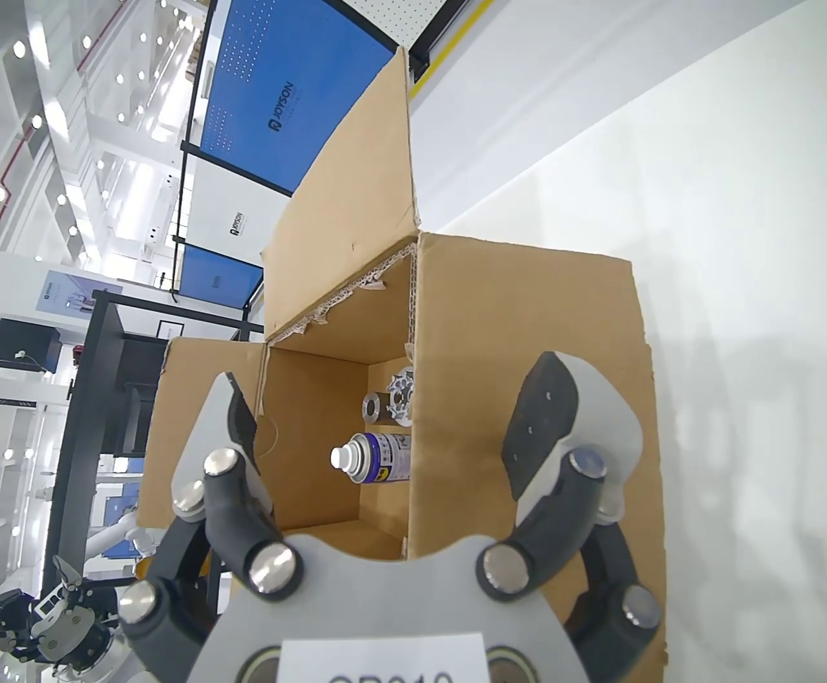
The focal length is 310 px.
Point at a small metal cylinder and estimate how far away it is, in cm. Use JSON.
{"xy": [373, 407], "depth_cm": 39.7}
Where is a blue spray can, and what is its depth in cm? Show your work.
Pixel: (378, 459)
Endpoints: (370, 433), (370, 483)
Apparent span = 483 - 433 = 50 px
Actual span ≈ 4.2 cm
Distance from the camera = focal length * actual span / apparent span = 310 * 4.2 / 50 = 26.0 cm
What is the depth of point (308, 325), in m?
0.314
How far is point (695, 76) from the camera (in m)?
0.187
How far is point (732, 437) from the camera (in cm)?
16.1
